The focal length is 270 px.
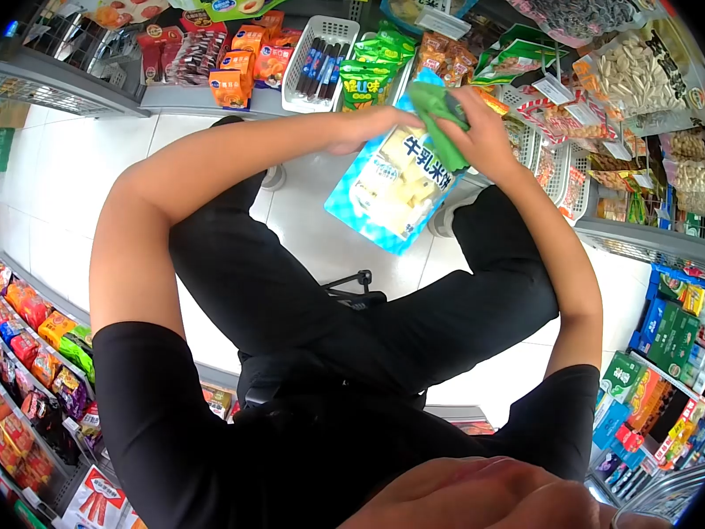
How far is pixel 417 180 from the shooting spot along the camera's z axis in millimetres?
365

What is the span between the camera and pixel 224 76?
0.453m

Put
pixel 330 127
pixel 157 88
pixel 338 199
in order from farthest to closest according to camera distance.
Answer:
pixel 157 88 → pixel 338 199 → pixel 330 127

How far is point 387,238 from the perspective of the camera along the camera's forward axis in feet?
1.242

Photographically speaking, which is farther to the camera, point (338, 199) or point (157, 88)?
point (157, 88)

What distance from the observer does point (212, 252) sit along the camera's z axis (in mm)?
283

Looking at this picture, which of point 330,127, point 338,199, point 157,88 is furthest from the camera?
point 157,88

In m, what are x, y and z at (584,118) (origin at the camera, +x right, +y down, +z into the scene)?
(0.366, -0.230, 0.257)

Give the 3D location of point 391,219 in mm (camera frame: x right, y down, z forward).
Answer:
(55, -64, 377)

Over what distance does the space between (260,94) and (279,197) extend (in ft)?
1.035

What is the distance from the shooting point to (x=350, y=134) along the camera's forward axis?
298 mm

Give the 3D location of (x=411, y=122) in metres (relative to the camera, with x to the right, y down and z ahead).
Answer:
(0.078, -0.188, 0.317)

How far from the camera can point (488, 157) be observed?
11.01 inches

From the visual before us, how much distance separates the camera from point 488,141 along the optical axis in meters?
0.268

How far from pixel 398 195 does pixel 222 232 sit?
0.237m

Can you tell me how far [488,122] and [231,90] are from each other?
21.81 inches

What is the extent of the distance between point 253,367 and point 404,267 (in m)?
0.565

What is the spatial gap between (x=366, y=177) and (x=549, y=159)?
665 millimetres

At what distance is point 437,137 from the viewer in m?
0.326

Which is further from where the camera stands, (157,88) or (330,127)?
(157,88)

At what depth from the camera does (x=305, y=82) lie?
22.65 inches

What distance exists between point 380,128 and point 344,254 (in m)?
0.545
